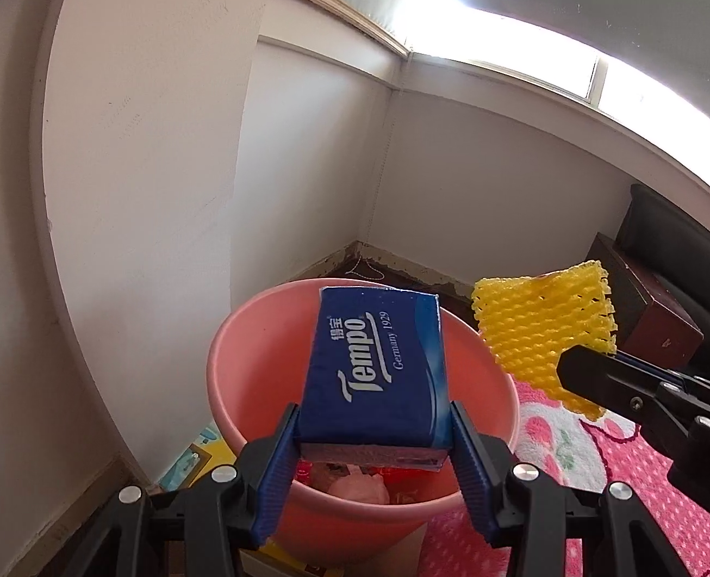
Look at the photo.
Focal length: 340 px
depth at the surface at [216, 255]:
47 cm
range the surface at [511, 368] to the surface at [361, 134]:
123 cm
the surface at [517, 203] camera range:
119 cm
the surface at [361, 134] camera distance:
120 cm
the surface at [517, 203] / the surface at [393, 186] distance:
53 cm
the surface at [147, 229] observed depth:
34 cm
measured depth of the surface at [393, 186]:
141 cm
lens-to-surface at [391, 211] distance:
146 cm
